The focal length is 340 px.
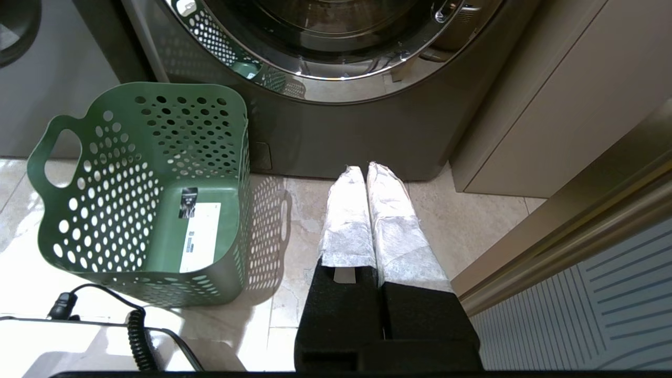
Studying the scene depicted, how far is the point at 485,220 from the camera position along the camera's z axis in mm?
900

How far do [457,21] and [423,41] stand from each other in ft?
0.191

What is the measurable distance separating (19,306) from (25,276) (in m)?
0.064

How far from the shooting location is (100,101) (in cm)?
60.8

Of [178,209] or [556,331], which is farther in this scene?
[178,209]

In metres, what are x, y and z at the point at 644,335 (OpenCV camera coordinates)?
(0.243, 0.115, 0.268)

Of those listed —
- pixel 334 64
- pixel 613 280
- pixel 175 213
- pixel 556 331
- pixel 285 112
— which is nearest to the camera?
pixel 613 280

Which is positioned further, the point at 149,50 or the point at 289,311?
the point at 289,311

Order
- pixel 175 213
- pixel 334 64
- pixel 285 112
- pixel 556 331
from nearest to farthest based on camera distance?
pixel 556 331, pixel 334 64, pixel 285 112, pixel 175 213

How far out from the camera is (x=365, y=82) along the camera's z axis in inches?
24.28

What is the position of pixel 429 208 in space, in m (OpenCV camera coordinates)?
(0.242, 0.047, 0.906)

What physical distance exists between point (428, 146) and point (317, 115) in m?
0.275

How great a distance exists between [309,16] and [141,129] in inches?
16.75

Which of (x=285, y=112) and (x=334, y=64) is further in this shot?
(x=285, y=112)

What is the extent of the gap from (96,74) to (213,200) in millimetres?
356

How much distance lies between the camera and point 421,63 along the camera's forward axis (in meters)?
0.590

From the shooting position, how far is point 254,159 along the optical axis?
2.803 feet

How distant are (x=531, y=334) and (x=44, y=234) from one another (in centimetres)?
65.4

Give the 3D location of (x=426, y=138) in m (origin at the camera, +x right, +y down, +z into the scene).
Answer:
(0.202, -0.118, 0.778)

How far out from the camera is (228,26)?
1.761 feet

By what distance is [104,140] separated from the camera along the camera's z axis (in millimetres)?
628

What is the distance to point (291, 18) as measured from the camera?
54.5 centimetres

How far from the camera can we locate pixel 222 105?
68.5cm
